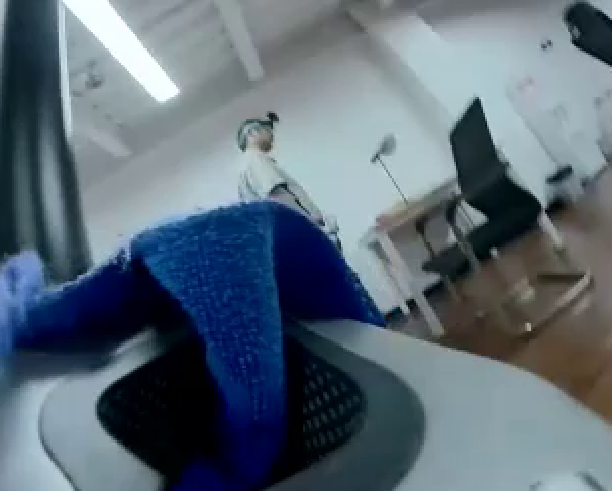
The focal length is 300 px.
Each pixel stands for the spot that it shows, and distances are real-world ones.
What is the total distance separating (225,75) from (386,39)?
5.921 feet

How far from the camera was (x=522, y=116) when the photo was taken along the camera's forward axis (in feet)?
8.875

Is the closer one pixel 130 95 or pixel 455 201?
pixel 455 201

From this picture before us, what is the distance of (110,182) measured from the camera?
9.593 ft

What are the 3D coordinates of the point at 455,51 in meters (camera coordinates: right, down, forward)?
(1.734, -1.964, 2.810)

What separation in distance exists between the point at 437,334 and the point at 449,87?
2179 millimetres

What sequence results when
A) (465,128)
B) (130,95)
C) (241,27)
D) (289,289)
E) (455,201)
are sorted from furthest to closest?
(130,95) → (241,27) → (465,128) → (455,201) → (289,289)

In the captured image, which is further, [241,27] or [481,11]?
[481,11]

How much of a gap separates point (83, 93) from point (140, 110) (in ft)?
2.297

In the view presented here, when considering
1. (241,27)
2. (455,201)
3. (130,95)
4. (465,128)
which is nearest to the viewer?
(455,201)

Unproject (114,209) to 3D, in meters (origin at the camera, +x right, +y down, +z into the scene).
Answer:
(-2.061, -0.305, 2.905)

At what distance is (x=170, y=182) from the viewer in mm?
2894

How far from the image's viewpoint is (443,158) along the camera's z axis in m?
2.809

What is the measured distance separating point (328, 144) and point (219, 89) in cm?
135.6

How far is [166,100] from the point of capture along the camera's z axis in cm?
286.0

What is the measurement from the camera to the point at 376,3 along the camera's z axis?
267.7 cm

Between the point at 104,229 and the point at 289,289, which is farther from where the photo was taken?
the point at 104,229

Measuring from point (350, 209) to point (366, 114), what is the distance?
3.186 feet

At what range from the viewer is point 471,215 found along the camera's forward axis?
2.773 meters

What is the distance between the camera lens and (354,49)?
2.891 metres

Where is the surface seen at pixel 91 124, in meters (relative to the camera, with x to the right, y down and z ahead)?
(-2.046, -1.077, 2.304)

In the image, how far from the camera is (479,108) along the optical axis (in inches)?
49.77

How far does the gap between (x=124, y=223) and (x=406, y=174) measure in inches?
114.11
